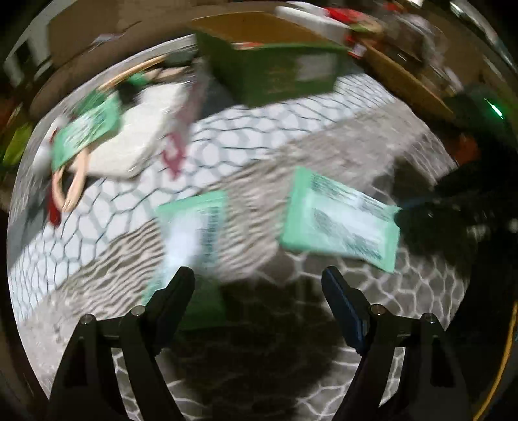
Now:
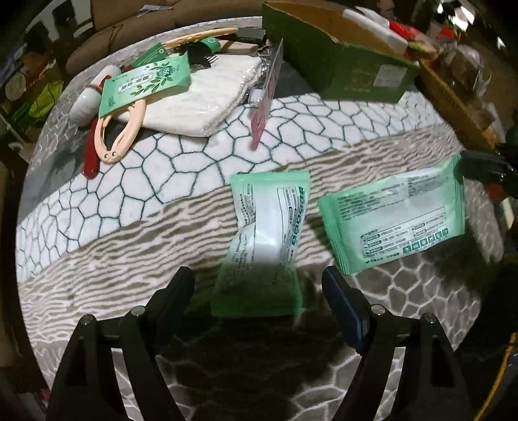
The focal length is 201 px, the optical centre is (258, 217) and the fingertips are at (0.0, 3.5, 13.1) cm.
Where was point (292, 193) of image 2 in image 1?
[204, 214]
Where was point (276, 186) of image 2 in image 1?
[190, 213]
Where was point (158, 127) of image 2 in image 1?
[98, 174]
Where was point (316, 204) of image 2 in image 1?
[235, 221]
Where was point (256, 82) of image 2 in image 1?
[176, 110]
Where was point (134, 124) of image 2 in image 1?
[80, 174]
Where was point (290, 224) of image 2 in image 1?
[201, 245]
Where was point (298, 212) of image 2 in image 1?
[208, 231]
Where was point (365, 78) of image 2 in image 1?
[285, 76]
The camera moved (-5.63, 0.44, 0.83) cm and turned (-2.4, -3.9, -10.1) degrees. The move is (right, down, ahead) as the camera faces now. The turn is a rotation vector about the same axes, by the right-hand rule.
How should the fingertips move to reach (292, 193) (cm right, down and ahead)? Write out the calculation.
In image 1: (204, 214)
Lens distortion: small
With the camera's turn undone = (204, 214) rotated by (2.4, 3.9, 10.1) degrees = (220, 198)
Disparity in x = 220 - 292 = -72 px
Pixels from centre = 220 - 258 = -38 px
Depth = (focal length × move right - pixels from centre × move ahead) / disparity = (201 × (-5.63) - (-38) × 0.83) / (-72) = (-1131.63 - (-31.54)) / (-72) = -1100.09 / (-72) = 15.3 cm
Right of the camera = (x - centre x) × depth / focal length = (292 - 258) × 15.3 / 201 = 2.6 cm
Down from the camera = (y - centre y) × depth / focal length = (193 - 217) × 15.3 / 201 = -1.8 cm
From the fingertips = (right, down, depth) - fingertips = (2.6, -1.8, 15.3) - (0.0, 3.5, 13.1) = (2.6, -5.3, 2.2) cm
Between the fingers? no
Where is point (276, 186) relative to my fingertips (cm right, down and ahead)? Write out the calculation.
In image 1: (190, 213)
Lens distortion: small
With the camera's turn undone = (190, 213) rotated by (2.4, 3.9, 10.1) degrees = (207, 194)
Disparity in x = 207 - 276 = -69 px
Pixels from centre = 207 - 258 = -51 px
Depth = (focal length × move right - pixels from centre × move ahead) / disparity = (201 × (-5.63) - (-51) × 0.83) / (-69) = (-1131.63 - (-42.33)) / (-69) = -1089.3 / (-69) = 15.8 cm
Right of the camera = (x - centre x) × depth / focal length = (276 - 258) × 15.8 / 201 = 1.4 cm
Down from the camera = (y - centre y) × depth / focal length = (186 - 217) × 15.8 / 201 = -2.4 cm
From the fingertips = (right, down, depth) - fingertips = (1.4, -2.4, 15.8) - (0.0, 3.5, 13.1) = (1.4, -5.9, 2.7) cm
Between the fingers? no
